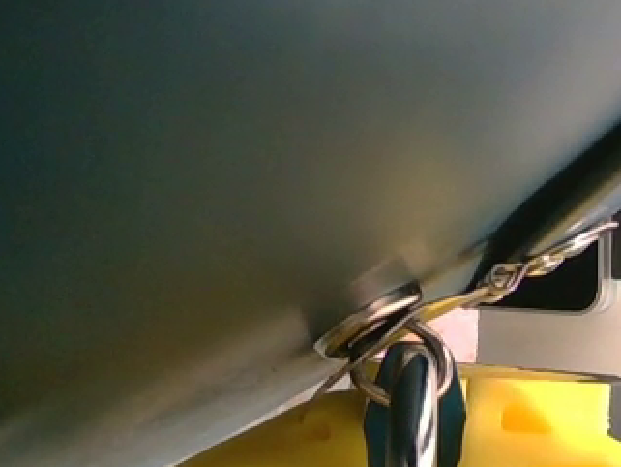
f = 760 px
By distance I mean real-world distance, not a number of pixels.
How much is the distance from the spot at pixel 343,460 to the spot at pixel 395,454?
0.6 cm
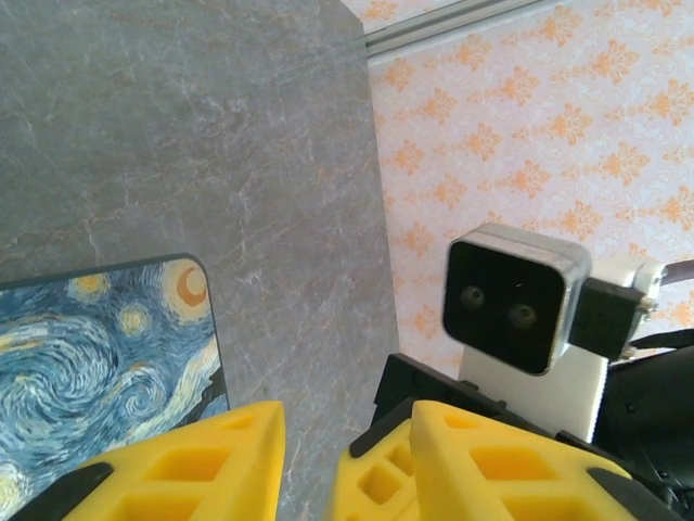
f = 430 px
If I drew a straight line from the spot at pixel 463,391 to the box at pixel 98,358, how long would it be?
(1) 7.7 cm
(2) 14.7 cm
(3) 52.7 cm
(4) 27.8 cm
2
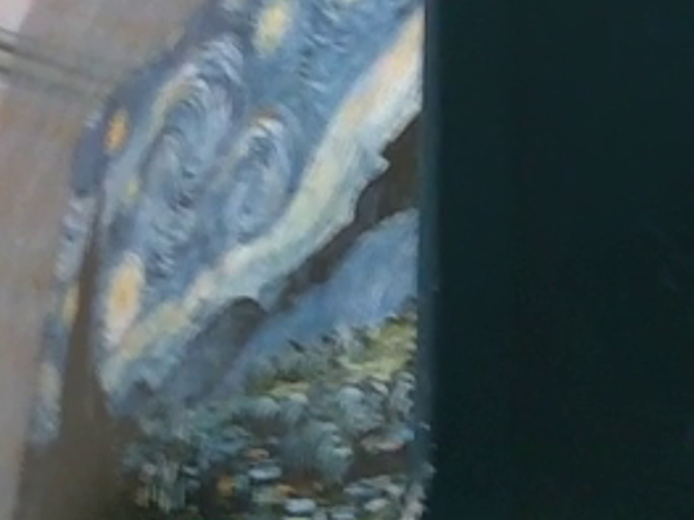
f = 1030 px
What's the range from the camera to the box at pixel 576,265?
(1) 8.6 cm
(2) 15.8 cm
2
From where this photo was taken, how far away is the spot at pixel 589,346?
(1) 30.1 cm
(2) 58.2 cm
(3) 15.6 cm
3
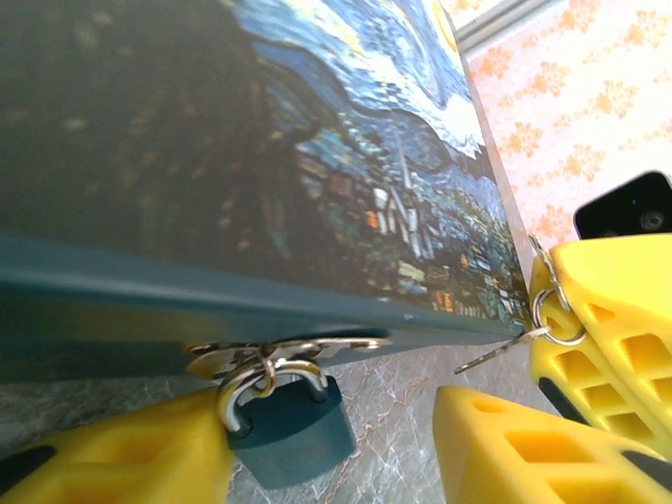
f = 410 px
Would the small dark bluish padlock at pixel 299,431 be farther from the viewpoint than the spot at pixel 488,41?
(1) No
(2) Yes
1
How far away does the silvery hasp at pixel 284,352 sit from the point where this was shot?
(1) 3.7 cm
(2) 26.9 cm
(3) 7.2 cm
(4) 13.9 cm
3
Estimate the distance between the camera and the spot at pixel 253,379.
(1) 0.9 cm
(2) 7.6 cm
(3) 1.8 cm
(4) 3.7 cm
2
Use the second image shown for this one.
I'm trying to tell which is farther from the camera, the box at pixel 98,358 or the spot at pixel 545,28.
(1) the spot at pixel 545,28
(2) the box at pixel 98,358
1
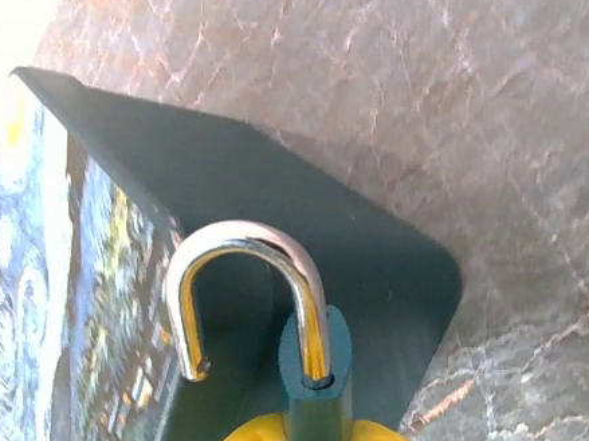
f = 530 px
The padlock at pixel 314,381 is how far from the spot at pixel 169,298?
2.3 cm
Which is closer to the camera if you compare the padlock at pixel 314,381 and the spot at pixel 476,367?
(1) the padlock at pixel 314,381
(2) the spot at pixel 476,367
1
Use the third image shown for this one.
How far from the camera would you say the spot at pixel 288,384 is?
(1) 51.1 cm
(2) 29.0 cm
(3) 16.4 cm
3
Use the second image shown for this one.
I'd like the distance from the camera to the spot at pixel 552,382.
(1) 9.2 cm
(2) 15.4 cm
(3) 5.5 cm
2
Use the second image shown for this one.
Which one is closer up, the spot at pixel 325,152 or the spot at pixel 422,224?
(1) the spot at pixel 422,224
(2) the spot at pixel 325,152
2
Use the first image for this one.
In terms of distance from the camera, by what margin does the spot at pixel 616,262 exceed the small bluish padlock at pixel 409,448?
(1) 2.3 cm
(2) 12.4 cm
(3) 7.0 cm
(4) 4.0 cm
2
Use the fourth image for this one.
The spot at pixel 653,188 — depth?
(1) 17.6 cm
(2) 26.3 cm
1
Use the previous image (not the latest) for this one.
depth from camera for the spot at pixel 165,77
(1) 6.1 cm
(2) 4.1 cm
2
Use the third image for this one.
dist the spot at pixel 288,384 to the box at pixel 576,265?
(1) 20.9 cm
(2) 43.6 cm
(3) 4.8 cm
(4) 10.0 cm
3
